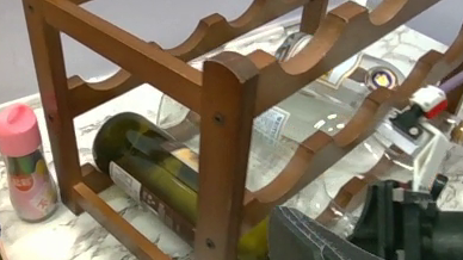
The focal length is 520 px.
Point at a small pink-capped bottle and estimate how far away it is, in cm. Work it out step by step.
Pixel: (16, 124)
Edge pixels: (6, 168), (43, 158)
Span in pixels = √((43 − 6)² + (168 − 158)²) = 38 px
Physical span ≈ 3.6 cm
Depth = focal length × physical span / span in pixels = 520 × 3.6 / 38 = 49.3 cm
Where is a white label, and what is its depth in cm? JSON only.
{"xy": [121, 178], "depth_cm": 50.4}
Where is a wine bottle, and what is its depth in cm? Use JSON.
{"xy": [149, 165], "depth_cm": 48.2}
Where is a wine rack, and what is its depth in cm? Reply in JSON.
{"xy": [241, 85], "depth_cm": 26.6}
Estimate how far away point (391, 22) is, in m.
0.38
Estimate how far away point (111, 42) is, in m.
0.34
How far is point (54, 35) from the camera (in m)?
0.41
